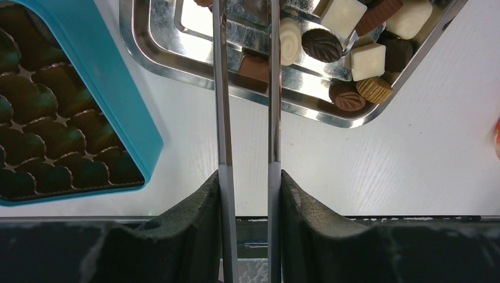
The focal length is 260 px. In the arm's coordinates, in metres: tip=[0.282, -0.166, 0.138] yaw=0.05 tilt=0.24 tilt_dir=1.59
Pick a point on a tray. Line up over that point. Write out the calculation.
Tray: at (165, 26)
Spot straight below the gripper: (250, 87)
Offset right in the image ≈ -0.072 m
Offset up in the image ≈ 0.055 m
Image right, in the arm's axes = (cos(yaw), sin(yaw)) = (cos(0.05), sin(0.05)) = (0.999, 0.050)
Image up, in the arm's axes = (-sin(yaw), cos(yaw)) = (-0.050, 0.999)
Move = offset right × image right + offset up × image up = -0.072 × (0.999, 0.050) + 0.055 × (-0.050, 0.999) = (-0.075, 0.051) m
New position = tip + move = (0.282, -0.166) + (-0.075, 0.051) = (0.207, -0.115) m
Distance to move = √((-0.075)² + 0.051²) = 0.091 m
Lined up already (within 0.02 m)? 0.091 ≥ 0.02, so no
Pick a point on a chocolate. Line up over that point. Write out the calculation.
Chocolate: at (322, 46)
Spot straight below the gripper: (250, 87)
Offset right in the image ≈ 0.061 m
Offset up in the image ≈ 0.041 m
Image right, in the arm's axes = (cos(yaw), sin(yaw)) = (cos(0.05), sin(0.05)) = (0.999, 0.050)
Image up, in the arm's axes = (-sin(yaw), cos(yaw)) = (-0.050, 0.999)
Move = offset right × image right + offset up × image up = 0.061 × (0.999, 0.050) + 0.041 × (-0.050, 0.999) = (0.059, 0.044) m
New position = tip + move = (0.282, -0.166) + (0.059, 0.044) = (0.341, -0.122) m
Distance to move = √(0.059² + 0.044²) = 0.074 m
Lined up already (within 0.02 m)? 0.074 ≥ 0.02, so no
